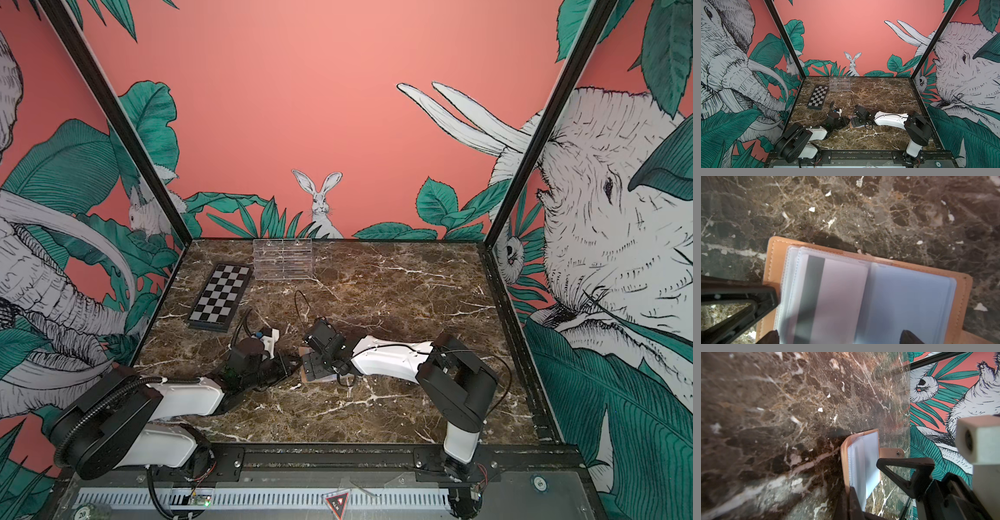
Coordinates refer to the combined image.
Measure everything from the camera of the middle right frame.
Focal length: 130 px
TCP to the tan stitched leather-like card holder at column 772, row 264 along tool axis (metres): 0.05
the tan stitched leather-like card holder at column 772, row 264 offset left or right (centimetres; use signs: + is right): -6
